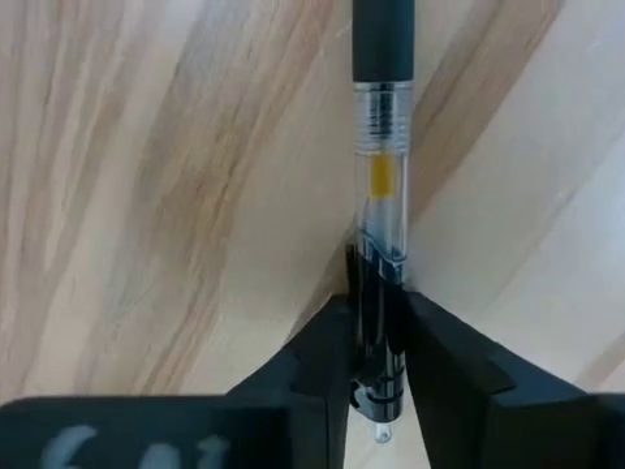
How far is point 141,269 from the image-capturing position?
0.350 feet

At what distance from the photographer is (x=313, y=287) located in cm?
10.6

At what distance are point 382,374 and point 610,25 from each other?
8.7cm

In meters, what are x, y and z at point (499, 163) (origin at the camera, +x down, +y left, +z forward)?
(-0.016, -0.041, 0.091)

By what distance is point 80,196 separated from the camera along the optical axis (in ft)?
0.328

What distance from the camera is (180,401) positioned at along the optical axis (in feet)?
0.118

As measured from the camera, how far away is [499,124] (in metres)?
0.088

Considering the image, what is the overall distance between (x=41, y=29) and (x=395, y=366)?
0.102 meters

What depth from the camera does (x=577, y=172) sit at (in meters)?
0.091

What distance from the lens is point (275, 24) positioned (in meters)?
0.084

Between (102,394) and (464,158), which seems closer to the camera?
(464,158)

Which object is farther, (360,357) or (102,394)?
(102,394)

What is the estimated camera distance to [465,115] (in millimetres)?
88

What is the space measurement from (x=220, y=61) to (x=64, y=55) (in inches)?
1.25

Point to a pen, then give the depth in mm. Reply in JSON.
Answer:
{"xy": [379, 170], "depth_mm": 85}

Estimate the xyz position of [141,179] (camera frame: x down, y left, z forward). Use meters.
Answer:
(-0.012, 0.039, 0.098)
